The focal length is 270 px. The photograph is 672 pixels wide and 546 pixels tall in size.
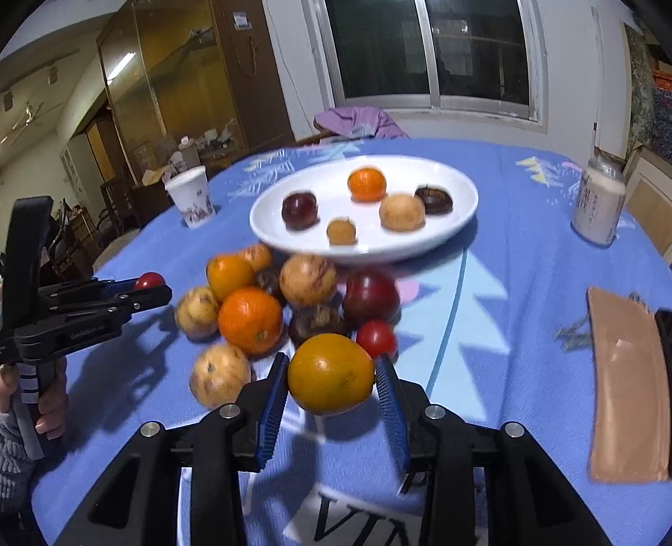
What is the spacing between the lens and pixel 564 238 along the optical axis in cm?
23.1

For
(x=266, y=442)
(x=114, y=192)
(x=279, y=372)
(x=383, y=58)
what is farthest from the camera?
(x=114, y=192)

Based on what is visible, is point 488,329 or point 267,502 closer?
point 267,502

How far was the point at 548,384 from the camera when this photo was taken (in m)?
0.124

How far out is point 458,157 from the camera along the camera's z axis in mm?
444

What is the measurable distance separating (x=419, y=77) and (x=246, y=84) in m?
0.878

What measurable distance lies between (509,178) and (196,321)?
464mm

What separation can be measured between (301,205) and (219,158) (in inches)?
45.78

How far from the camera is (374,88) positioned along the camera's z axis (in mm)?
1275

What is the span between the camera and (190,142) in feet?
3.763

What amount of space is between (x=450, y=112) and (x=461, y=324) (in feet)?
4.493

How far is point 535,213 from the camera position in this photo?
0.277 meters

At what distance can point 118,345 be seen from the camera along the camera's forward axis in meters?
0.217

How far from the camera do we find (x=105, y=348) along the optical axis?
21.6cm

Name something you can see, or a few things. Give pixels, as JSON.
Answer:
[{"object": "brown wallet", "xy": [627, 388]}, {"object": "white can", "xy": [598, 208]}]

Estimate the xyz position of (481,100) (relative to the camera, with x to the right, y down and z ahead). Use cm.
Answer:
(74.1, -90.0, 105.3)

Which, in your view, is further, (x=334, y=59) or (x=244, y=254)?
(x=334, y=59)

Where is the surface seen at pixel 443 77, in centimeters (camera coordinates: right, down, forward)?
(54.7, -101.9, 106.2)
